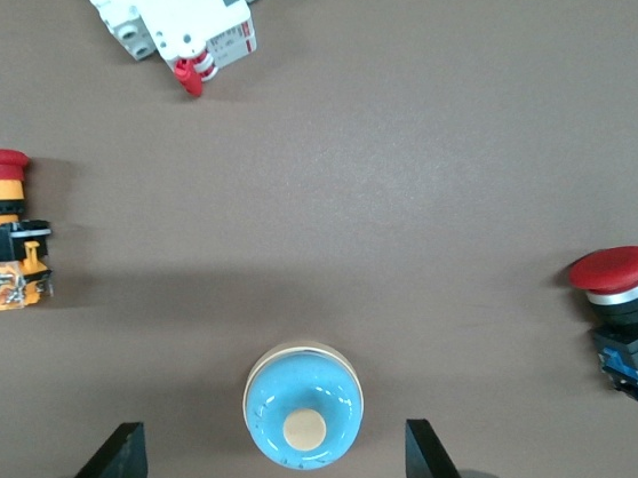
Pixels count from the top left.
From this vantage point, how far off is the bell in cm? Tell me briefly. 20.7 cm, roughly.
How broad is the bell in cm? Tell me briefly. About 6.0 cm, judging by the image.
